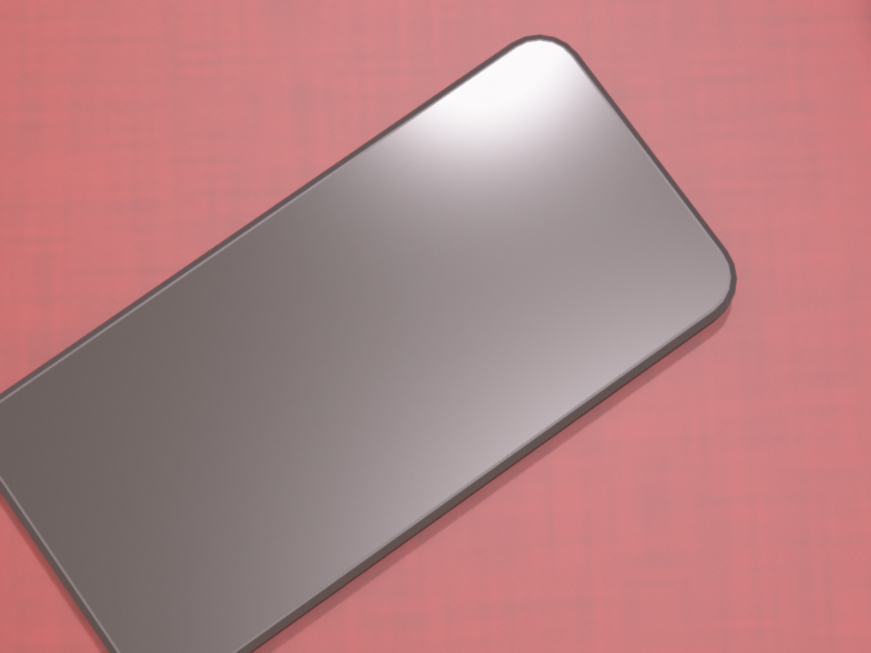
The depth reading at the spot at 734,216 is 41.1 centimeters.
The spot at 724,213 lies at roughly 41.1 centimeters from the camera.
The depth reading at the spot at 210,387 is 39.6 centimeters.
